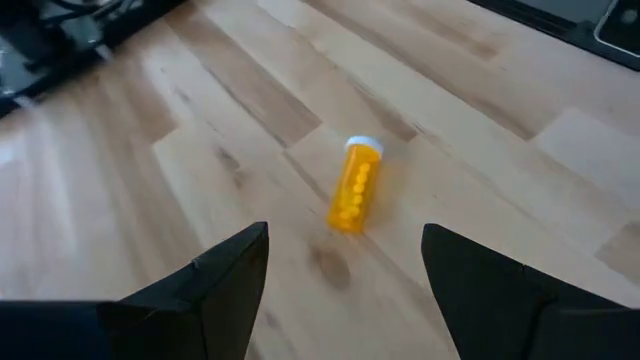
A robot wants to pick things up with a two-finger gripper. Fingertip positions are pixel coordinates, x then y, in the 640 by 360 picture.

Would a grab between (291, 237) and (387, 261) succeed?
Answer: No

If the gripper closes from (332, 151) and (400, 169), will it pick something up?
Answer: Yes

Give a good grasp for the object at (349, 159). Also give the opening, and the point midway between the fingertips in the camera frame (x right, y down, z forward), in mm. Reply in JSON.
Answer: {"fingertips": [[319, 167], [407, 181]], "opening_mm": 65, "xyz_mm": [28, -6, 230]}

